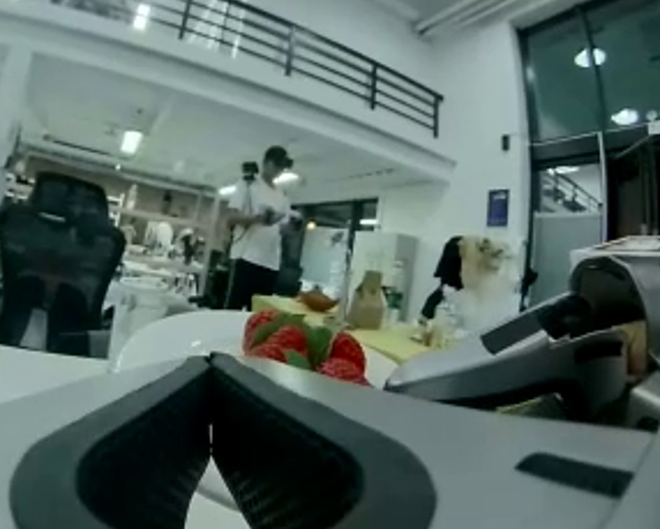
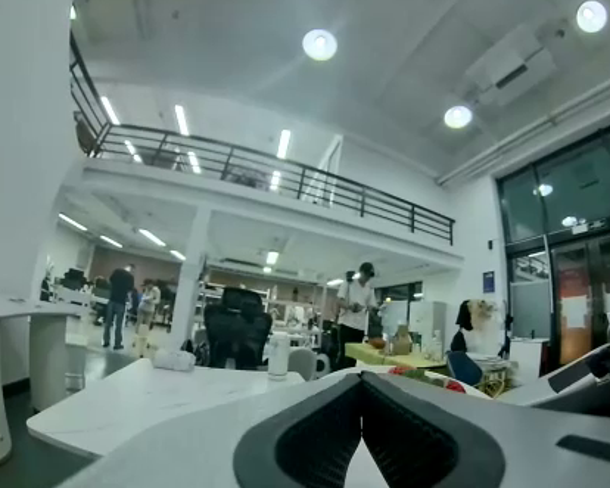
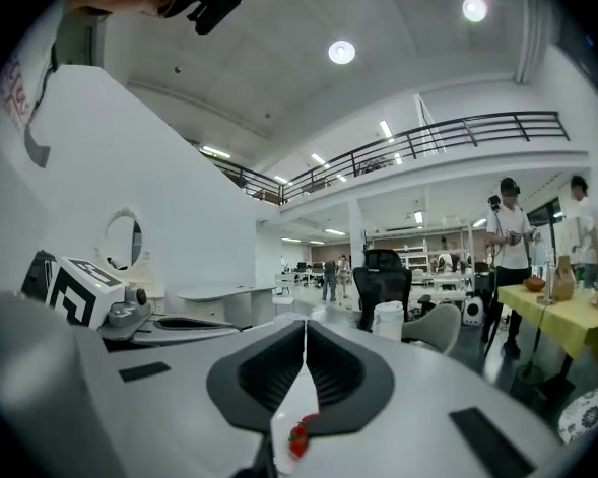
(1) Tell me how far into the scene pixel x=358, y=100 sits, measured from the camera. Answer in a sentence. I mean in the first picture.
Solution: As far as I can tell, pixel x=358, y=100 is 4.38 m from the camera.
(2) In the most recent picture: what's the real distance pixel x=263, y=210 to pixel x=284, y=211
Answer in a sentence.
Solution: The distance from pixel x=263, y=210 to pixel x=284, y=211 is 0.66 m.
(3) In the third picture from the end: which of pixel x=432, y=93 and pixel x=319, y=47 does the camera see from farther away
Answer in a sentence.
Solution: Seen from the camera, of pixel x=432, y=93 and pixel x=319, y=47 the further one is pixel x=432, y=93.
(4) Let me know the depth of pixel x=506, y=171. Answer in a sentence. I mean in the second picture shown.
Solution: Relative to the camera, pixel x=506, y=171 sits at a depth of 3.89 m.
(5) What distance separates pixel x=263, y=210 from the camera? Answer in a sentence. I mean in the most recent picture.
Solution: The range from the camera to pixel x=263, y=210 is 4.65 m.
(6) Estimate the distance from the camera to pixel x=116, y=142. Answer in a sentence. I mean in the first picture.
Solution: From the lens, pixel x=116, y=142 is about 4.01 m away.
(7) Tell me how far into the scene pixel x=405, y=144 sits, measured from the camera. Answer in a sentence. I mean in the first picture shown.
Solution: Pixel x=405, y=144 is at a depth of 4.59 m.
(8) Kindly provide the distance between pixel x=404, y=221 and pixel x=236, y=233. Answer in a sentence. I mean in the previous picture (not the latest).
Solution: Taking depth into account, pixel x=404, y=221 and pixel x=236, y=233 are 3.61 m apart.
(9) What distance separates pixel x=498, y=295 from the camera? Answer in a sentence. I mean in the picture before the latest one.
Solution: The camera sees pixel x=498, y=295 at a depth of 3.39 m.
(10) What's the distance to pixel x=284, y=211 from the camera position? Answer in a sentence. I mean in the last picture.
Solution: The range from the camera to pixel x=284, y=211 is 4.76 m.
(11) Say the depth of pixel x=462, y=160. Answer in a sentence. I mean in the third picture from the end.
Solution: The z-distance from the camera to pixel x=462, y=160 is 5.08 m.
